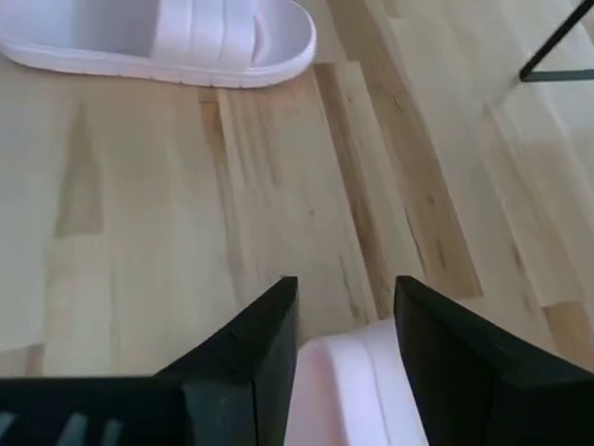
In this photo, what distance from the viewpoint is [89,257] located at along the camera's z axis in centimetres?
28.2

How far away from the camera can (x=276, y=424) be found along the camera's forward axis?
0.246ft

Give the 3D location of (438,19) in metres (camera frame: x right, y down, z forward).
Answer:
(0.145, -0.208, 0.401)

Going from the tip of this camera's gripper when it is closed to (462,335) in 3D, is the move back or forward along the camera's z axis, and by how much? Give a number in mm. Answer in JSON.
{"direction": "back", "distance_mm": 39}

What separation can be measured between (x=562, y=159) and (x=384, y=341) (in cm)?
26.3

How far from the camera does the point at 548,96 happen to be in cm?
38.1

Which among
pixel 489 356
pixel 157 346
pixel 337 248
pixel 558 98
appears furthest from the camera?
pixel 558 98

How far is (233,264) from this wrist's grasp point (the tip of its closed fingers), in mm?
192

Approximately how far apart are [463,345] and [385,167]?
10.93 inches

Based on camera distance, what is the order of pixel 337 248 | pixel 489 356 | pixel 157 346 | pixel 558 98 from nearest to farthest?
pixel 489 356 → pixel 157 346 → pixel 337 248 → pixel 558 98

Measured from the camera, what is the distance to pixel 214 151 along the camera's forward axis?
0.321m

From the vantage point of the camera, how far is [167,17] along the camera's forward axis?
28.4cm

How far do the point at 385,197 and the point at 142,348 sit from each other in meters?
0.209

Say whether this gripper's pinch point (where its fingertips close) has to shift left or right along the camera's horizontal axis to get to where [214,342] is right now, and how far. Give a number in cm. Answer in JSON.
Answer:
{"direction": "left", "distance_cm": 2.9}

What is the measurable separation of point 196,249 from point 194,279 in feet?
0.071

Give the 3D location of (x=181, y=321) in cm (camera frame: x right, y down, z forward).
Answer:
(-7.8, 6.6, 27.2)

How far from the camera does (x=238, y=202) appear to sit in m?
0.307

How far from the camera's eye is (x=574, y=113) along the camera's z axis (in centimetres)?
37.7

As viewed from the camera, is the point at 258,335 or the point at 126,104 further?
the point at 126,104

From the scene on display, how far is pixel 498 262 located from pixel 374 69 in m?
0.202

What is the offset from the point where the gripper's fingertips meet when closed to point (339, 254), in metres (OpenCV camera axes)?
(0.017, 0.005, 0.192)

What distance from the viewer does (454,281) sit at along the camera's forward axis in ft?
0.993

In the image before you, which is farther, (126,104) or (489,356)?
(126,104)

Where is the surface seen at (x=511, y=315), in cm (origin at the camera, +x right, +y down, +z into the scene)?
(16.5, 7.1, 29.8)

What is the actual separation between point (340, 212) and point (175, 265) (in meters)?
0.129

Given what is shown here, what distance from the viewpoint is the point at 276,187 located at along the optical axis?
1.035 feet
